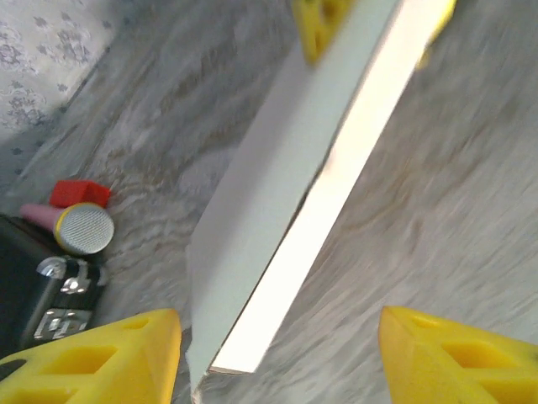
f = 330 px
(1) If the black case near (51, 289) were nudged away from the picture's centre line, which way would it travel, left or right?
Solution: left
(2) Should a rope on the black case near (51, 289) be pulled leftwards to centre it in the frame?
Solution: no
(3) Is the red block near (70, 193)'s pixel x-coordinate less than half the image width?
Solution: yes
